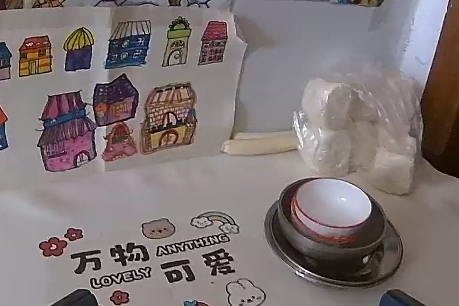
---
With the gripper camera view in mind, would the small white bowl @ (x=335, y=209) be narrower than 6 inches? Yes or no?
Yes.
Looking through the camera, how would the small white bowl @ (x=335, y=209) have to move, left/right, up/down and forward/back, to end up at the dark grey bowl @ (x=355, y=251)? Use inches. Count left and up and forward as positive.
(-0.6, -1.7, -1.2)
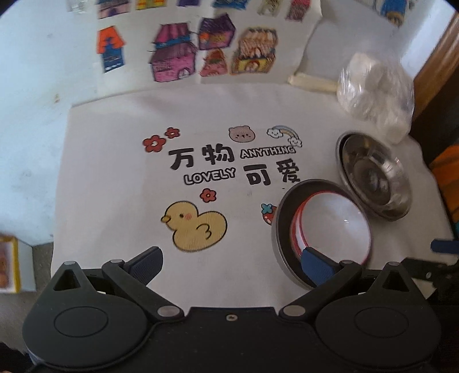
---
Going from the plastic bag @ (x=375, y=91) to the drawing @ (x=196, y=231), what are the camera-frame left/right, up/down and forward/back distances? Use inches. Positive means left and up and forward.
(13.1, -10.0, -3.6)
